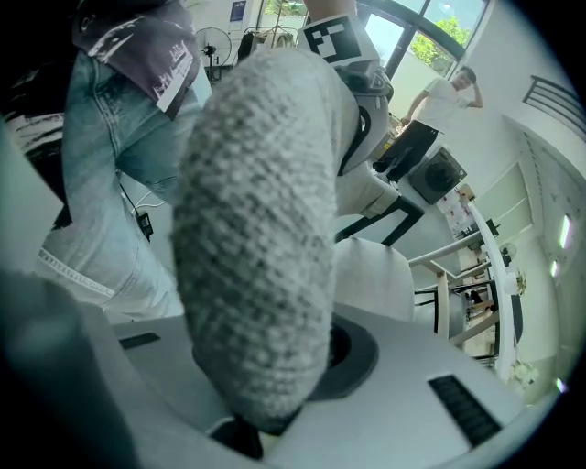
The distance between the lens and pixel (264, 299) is 11.6 cm.
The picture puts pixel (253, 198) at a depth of 11.6 cm.
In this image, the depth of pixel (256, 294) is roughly 11.6 cm.
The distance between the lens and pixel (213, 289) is 11.4 cm.
